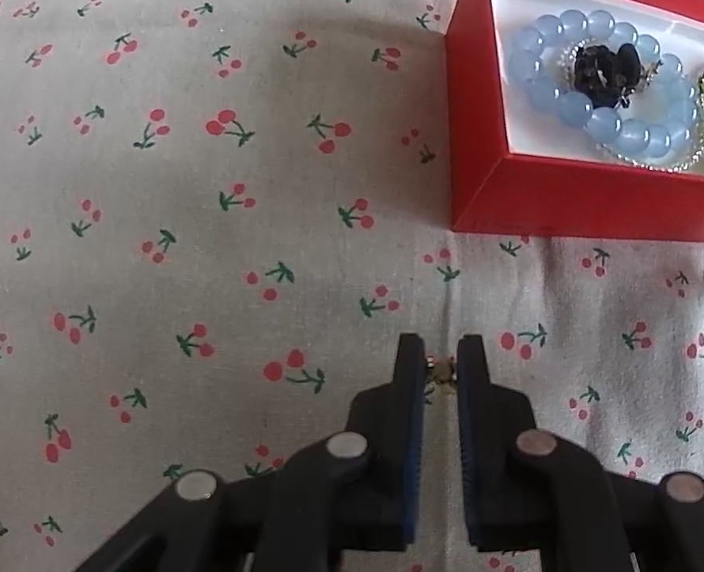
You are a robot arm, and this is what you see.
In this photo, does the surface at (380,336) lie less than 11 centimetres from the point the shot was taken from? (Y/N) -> N.
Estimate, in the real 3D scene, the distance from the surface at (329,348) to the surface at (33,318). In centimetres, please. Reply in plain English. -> My estimate is 11.0 centimetres.
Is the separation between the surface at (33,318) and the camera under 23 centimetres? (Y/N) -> Y.
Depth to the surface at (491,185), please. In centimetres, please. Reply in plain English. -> Maybe 12.9 centimetres.
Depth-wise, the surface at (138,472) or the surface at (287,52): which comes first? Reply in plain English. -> That would be the surface at (138,472).
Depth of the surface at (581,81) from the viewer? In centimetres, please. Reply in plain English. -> Somewhere near 13.5 centimetres.
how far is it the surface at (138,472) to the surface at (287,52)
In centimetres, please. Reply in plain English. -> Just about 15.9 centimetres.
